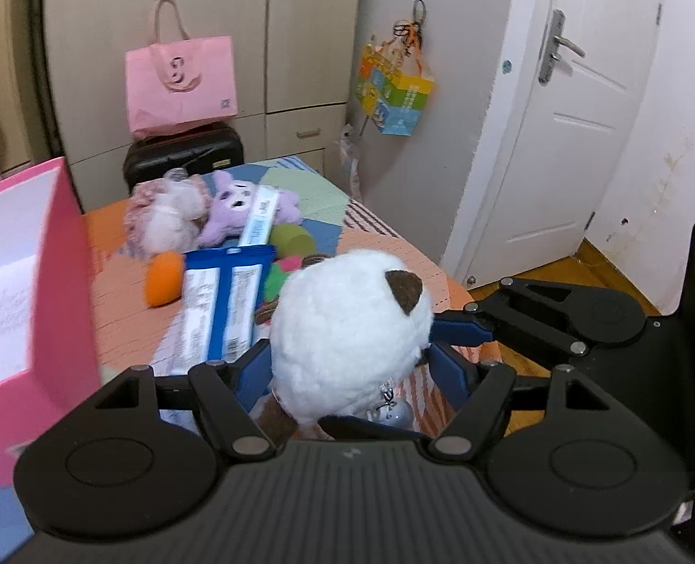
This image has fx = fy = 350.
Camera-to-green cylinder located at column 292, row 239 range? No need to be exact. Answer in a sentence. The camera is 0.31 meters from the green cylinder located at column 292, row 239.
Estimate the distance that separates the white-pink frilly plush located at column 161, row 211 and the white door located at column 553, row 133. No need to be exact. Tell me briefly. About 1.05 meters, straight-line.
How far off is the pink bag located at column 179, row 87 from whoever took this picture? No need to be exact. Tell me briefly. Roughly 0.74 meters.
Compute the norm of the vector from the blue wipes pack located at column 225, row 299 to the slim white-blue box located at column 258, row 216. No need to be exact. Tell me briefly. Roughly 0.09 meters.
How do the orange soft toy located at column 163, row 278 and the white door located at column 553, row 133 compare, which is closer to the camera? Tell me briefly. Going with the orange soft toy.
Which of the white-pink frilly plush located at column 161, row 211 and the round white plush toy located at column 345, row 331 is at the front, depth-wise? Tell me briefly. That's the round white plush toy.
Which is closer to where the photo was taken from, the slim white-blue box located at column 258, row 216 or the blue wipes pack located at column 225, row 299? Tell me briefly. That's the blue wipes pack.
Please tell me whether the spot at column 564, row 275 or the black suitcase located at column 184, row 156 is farther from the camera. Tell me briefly. The spot at column 564, row 275 is further away.
